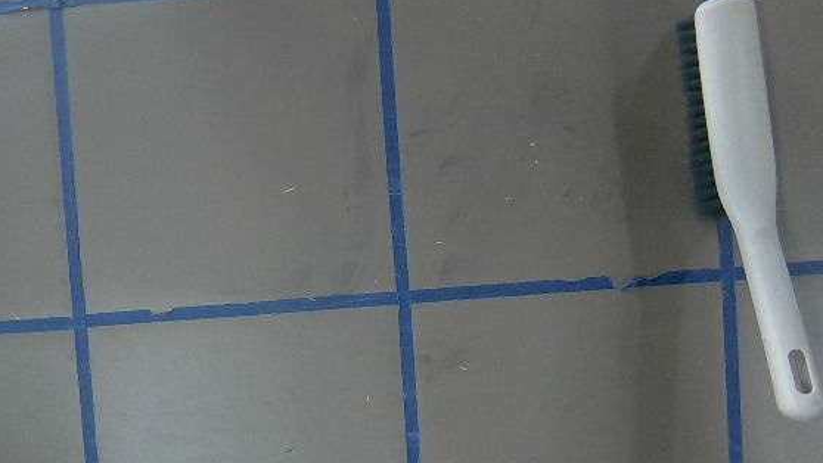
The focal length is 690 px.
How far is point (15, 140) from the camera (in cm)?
51.4
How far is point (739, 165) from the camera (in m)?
0.444
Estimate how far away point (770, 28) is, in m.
0.491
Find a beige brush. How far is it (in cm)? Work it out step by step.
Position in the image: (744, 170)
Edges: (708, 1), (778, 406)
Size in the image = √((778 − 708)² + (406 − 1)²) = 411 px
True size ≈ 26.7 cm
Distance = focal length × true size ÷ size in the image = 690 × 26.7 ÷ 411 = 44.8 cm
